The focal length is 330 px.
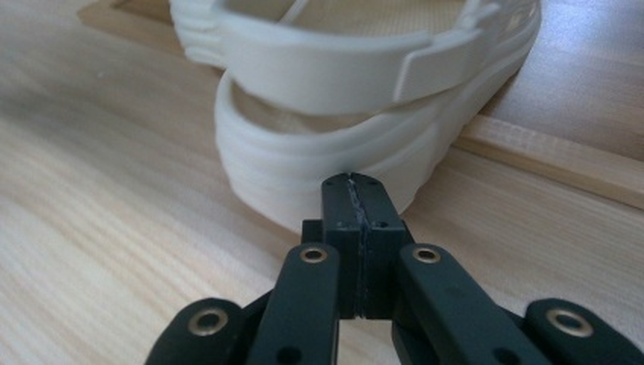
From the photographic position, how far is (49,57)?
0.272 m

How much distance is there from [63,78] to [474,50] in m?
0.291

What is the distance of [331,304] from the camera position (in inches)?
2.21

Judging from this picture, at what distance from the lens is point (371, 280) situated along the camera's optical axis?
7.7cm

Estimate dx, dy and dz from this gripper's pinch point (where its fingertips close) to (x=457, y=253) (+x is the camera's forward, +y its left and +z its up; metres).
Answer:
(0.032, -0.051, -0.025)

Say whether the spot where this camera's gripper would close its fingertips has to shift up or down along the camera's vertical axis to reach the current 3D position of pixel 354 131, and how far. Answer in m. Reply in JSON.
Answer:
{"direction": "up", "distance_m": 0.022}

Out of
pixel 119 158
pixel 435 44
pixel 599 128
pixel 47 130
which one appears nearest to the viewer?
pixel 435 44

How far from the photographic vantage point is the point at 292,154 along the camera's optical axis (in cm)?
10.3

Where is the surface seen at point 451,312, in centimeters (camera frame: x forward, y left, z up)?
(5.4, -2.1, -2.1)

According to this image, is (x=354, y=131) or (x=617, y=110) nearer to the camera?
(x=354, y=131)

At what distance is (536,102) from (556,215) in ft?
0.240

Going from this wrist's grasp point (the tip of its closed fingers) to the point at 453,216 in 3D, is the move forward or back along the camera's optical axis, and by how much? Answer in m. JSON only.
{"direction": "forward", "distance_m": 0.042}

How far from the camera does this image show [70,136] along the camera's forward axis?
0.213 m

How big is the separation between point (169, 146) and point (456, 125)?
0.527 feet

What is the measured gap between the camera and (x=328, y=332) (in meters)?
0.051

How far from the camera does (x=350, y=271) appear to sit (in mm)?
77

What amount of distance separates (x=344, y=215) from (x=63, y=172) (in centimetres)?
19.5

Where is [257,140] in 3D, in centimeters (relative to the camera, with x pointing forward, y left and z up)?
(10.6, 2.0, 1.3)

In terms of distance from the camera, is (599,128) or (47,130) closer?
(599,128)

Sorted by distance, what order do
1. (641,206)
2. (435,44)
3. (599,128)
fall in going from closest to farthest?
(435,44)
(641,206)
(599,128)

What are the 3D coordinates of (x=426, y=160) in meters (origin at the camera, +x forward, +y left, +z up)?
(0.133, -0.042, 0.009)

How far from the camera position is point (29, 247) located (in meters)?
0.166

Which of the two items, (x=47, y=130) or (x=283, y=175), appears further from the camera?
(x=47, y=130)

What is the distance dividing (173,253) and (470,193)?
0.478 ft

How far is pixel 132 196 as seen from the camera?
17.9 cm

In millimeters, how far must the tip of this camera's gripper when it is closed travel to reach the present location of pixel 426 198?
65

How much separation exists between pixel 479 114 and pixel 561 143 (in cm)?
4.2
